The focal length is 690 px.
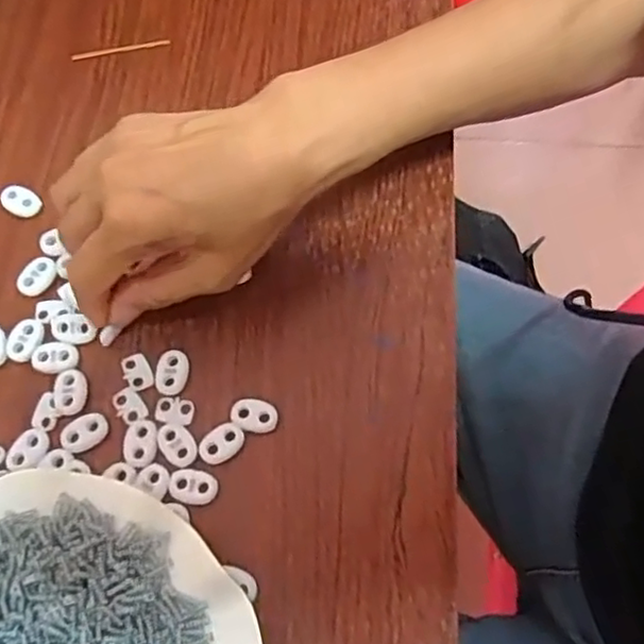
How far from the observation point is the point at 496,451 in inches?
18.92

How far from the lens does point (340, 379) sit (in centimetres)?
34.6

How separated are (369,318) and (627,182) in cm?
66.8

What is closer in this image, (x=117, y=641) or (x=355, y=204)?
(x=117, y=641)

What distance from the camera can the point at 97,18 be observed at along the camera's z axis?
429 mm

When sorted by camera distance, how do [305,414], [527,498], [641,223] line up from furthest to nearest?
[641,223], [527,498], [305,414]

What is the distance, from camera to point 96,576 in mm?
293

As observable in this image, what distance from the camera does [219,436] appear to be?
333 mm

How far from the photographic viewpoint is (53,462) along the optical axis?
32.8cm

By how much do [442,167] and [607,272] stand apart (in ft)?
1.962

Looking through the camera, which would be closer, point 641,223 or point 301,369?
point 301,369

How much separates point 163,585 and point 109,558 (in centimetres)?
2.6

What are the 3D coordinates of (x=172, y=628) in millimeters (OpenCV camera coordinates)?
(-62, 128, 289)

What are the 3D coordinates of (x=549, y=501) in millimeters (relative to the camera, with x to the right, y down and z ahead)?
(147, 116, 446)

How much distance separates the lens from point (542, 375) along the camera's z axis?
468 millimetres

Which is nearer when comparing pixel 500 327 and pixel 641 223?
pixel 500 327

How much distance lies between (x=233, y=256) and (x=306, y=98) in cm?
7.8

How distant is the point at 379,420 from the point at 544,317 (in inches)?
7.97

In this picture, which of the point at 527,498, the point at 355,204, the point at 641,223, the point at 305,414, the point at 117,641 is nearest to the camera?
the point at 117,641

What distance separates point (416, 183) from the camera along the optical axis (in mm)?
387

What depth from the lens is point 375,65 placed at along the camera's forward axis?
0.323 metres

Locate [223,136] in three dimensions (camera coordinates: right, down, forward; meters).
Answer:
(-0.042, -0.080, 0.298)

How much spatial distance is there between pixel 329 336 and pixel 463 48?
15.3 centimetres
